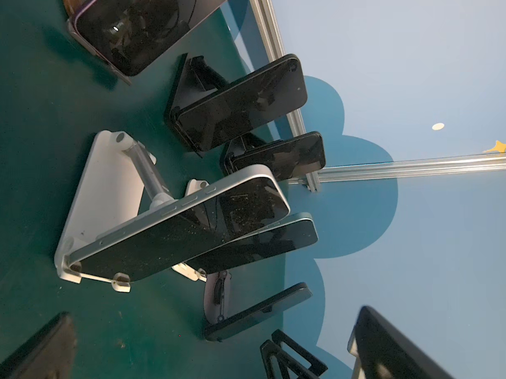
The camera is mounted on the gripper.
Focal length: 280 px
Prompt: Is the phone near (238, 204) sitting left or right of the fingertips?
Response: right

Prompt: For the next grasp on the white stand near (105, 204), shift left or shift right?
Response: left

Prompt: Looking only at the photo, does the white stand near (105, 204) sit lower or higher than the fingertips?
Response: higher

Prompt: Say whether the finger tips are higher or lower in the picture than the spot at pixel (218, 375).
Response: higher

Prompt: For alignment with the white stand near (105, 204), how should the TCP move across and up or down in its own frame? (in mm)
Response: 89 millimeters left and 50 millimeters down

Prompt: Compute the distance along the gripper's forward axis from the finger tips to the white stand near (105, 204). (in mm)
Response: approximately 121 millimeters

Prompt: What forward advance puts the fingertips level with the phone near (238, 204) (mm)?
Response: approximately 77 millimeters

